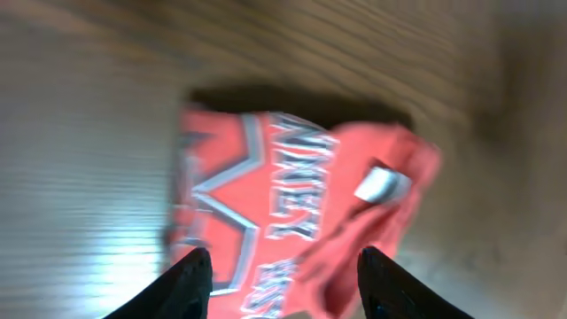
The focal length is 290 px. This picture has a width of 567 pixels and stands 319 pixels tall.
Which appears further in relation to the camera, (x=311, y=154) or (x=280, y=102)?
(x=280, y=102)

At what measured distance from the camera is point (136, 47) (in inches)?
7.41

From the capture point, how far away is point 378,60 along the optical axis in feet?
0.933

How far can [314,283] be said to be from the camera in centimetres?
25.5

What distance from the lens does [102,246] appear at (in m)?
0.205

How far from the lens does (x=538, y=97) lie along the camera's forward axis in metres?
0.448

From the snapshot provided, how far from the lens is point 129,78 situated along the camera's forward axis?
19.1 cm

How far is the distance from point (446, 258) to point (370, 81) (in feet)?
0.999

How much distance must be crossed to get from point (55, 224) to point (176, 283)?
0.579 feet

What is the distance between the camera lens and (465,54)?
0.344 meters

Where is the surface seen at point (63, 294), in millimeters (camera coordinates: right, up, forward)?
(-157, -95, 200)

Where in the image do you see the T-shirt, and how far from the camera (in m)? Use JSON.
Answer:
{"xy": [292, 204], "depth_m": 0.211}

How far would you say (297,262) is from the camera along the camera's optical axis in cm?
23.4

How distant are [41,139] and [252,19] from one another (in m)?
0.163

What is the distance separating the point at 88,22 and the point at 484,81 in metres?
0.430

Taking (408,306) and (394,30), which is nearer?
(408,306)

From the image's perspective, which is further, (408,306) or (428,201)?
(428,201)

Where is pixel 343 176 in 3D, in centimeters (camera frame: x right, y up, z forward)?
(4.6, -1.4, 23.3)
